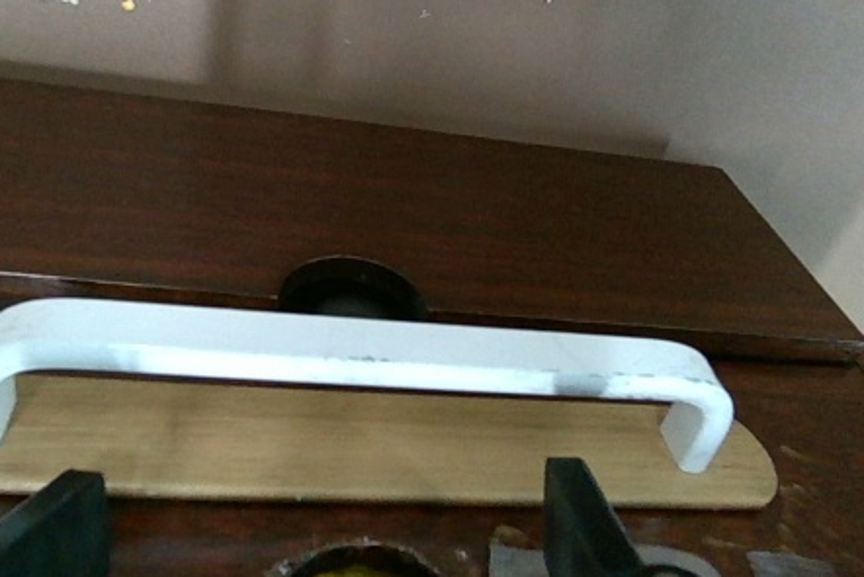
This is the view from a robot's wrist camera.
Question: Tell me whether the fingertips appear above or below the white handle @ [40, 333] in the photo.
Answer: below

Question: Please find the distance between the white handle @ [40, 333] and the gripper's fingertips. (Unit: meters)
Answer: 0.068 m

